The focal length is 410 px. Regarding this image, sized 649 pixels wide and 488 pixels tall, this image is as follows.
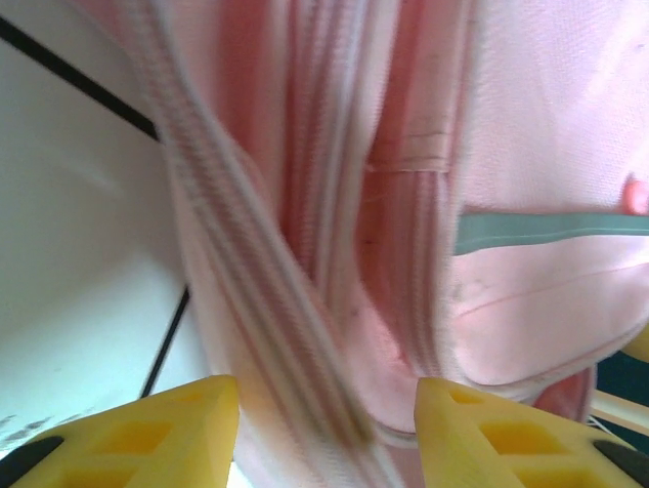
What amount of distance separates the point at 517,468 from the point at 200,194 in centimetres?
7.0

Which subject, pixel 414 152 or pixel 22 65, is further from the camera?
pixel 414 152

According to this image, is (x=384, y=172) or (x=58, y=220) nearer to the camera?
(x=58, y=220)

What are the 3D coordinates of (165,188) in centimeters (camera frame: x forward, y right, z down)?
(11.7, -4.6, -1.6)

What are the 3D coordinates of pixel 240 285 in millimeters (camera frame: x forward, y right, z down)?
(82, -17, 8)

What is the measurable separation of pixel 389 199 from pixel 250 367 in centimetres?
6.8

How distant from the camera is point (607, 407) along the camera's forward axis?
0.66 meters

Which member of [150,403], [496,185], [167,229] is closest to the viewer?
[150,403]

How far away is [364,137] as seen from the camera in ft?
0.36

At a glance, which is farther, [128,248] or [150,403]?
[128,248]

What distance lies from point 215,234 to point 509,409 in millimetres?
65

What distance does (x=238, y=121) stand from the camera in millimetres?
100

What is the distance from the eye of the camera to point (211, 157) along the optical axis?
78 mm

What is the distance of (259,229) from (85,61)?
5.9 cm

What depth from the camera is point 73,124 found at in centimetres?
9.4

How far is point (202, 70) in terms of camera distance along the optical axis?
0.09 metres

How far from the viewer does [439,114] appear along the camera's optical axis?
0.405ft

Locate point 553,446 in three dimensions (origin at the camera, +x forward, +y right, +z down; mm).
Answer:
(64, 37, 32)

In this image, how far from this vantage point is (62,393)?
0.10 m

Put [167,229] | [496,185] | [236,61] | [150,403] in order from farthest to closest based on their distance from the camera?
[496,185] > [167,229] > [236,61] > [150,403]

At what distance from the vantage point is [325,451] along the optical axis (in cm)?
9.2

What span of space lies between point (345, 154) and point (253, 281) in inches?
1.76
